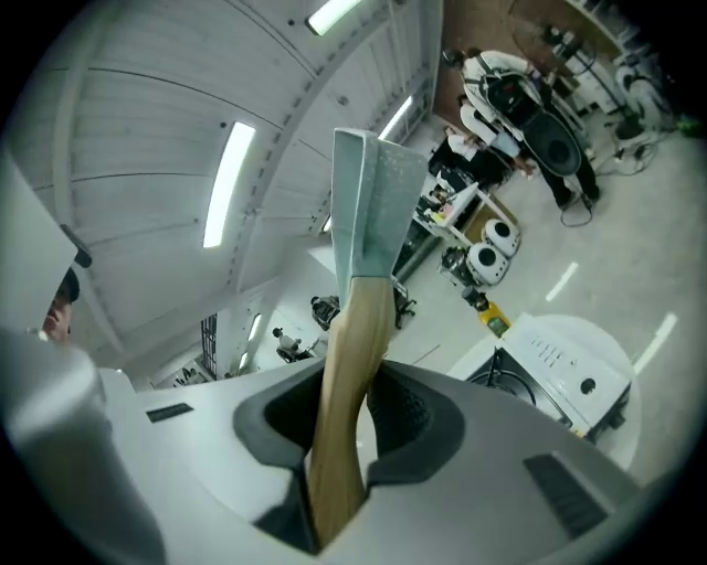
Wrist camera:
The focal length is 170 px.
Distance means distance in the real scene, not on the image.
The segment joining the spot at pixel <317, 158> and the spot at pixel <314, 138> has a length of thirty-seven centimetres.
Comparing how far the spot at pixel <314, 138> and the spot at pixel <317, 158> are from the camera, the farther is the spot at pixel <317, 158>.
The range from the camera to the spot at pixel <420, 363> is one hundred seventy-three centimetres.
Relative to the camera, the spot at pixel <276, 155> sits at a depth of one hundred sixty-two centimetres.
The photo places the spot at pixel <303, 211> at a depth of three hundred three centimetres.
The spot at pixel <328, 137> lies at a distance from the spot at pixel <483, 228> of about two hundred fifty-two centimetres.
